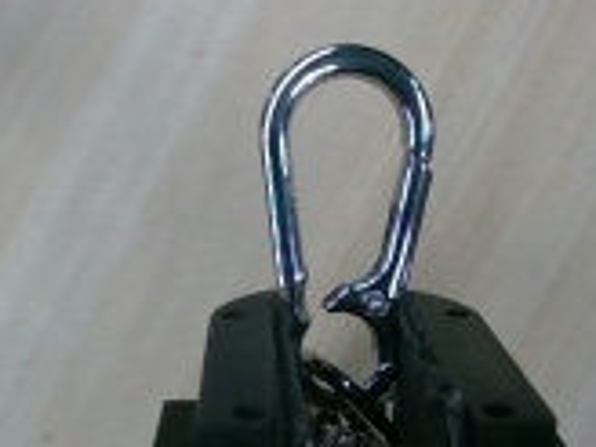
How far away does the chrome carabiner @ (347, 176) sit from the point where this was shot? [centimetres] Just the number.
16.5
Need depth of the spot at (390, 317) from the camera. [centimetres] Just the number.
9.4
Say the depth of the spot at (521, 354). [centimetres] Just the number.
16.1
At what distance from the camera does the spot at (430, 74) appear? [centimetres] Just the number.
16.6
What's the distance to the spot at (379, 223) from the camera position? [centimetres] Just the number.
16.4
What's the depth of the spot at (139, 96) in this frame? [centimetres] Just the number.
16.7
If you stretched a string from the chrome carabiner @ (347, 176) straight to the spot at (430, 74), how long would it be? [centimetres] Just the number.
2.7
